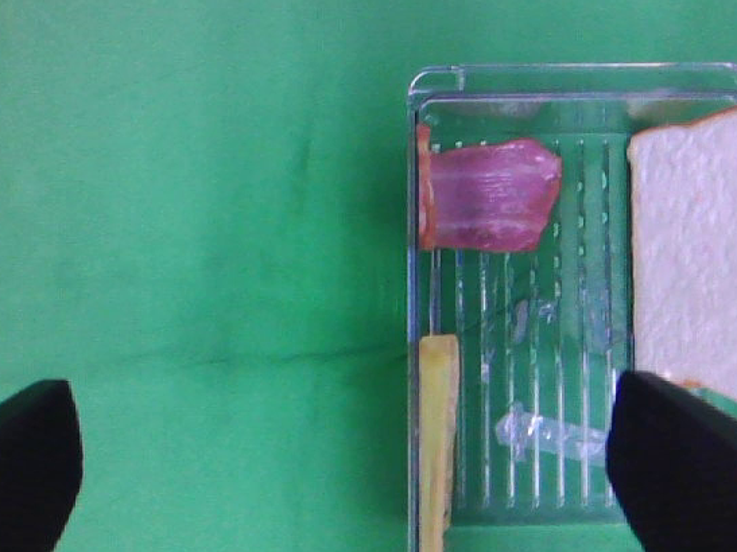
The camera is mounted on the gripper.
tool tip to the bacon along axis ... 183 millimetres
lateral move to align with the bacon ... right: 67 millimetres
